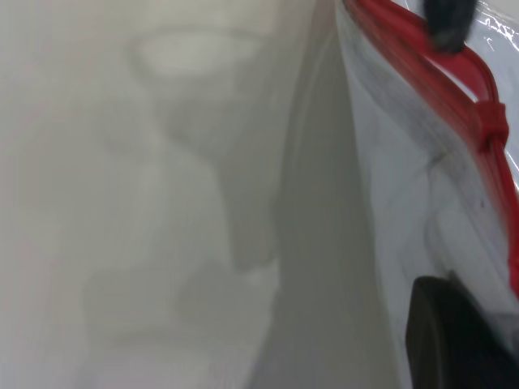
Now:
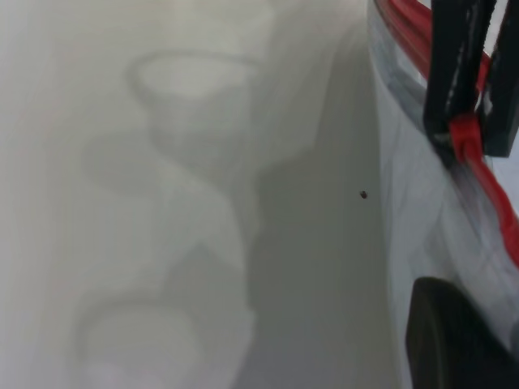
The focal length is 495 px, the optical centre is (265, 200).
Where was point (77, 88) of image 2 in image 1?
[57, 78]
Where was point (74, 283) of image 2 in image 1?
[63, 291]
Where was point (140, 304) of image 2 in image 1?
[134, 310]
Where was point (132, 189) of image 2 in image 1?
[121, 186]
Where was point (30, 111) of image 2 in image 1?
[8, 106]
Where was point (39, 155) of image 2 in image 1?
[20, 154]
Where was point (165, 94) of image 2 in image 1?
[151, 80]
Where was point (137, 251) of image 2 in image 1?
[128, 253]
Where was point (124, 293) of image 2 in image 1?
[116, 299]
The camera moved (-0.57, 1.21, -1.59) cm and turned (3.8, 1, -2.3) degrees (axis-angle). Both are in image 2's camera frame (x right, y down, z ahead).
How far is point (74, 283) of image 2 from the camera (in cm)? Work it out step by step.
Same point in image 1: (63, 291)
Lens distortion: small
Without the rotation = (63, 291) rotated by (-3.8, -1, 2.3) degrees = (46, 318)
Parallax in y = 318 - 283 = 35 px
Pixels from centre = 318 - 200 = 118 px
Depth = (focal length × move down - pixels from centre × move ahead) / parallax = (495 × 1.21 - 118 × (-1.59)) / 35 = (598.95 - (-187.62)) / 35 = 786.57 / 35 = 22.5 cm
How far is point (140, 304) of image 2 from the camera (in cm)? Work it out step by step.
Same point in image 1: (134, 310)
Lens distortion: small
Without the rotation = (134, 310) rotated by (-3.8, -1, 2.3) degrees = (117, 340)
Parallax in y = 340 - 304 = 36 px
Pixels from centre = 340 - 200 = 140 px
Depth = (focal length × move down - pixels from centre × move ahead) / parallax = (495 × 1.21 - 140 × (-1.59)) / 36 = (598.95 - (-222.6)) / 36 = 821.55 / 36 = 22.8 cm
